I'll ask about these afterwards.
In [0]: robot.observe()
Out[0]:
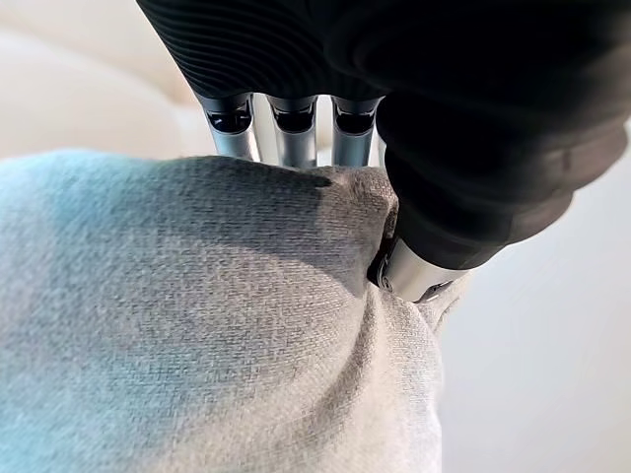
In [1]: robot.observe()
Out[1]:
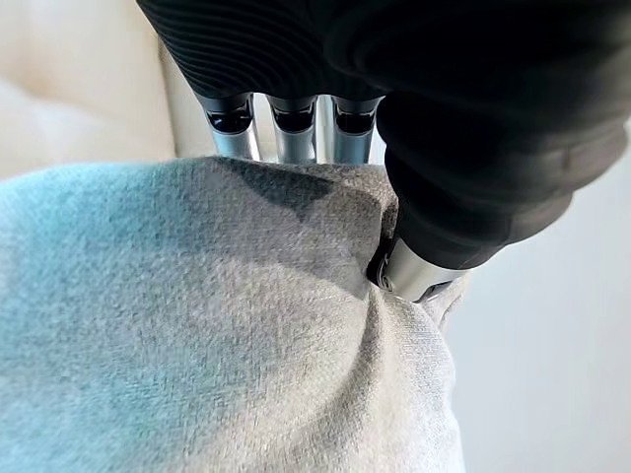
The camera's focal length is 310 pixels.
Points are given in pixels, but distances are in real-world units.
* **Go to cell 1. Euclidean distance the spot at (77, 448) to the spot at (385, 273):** 4.5 inches
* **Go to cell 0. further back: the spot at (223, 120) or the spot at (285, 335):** the spot at (223, 120)
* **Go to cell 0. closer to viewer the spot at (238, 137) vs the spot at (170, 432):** the spot at (170, 432)
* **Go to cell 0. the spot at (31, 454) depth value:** 4.0 inches
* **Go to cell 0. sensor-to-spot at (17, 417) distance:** 4.1 inches
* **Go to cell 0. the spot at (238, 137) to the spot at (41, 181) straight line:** 2.6 inches
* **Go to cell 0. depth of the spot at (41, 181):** 4.0 inches
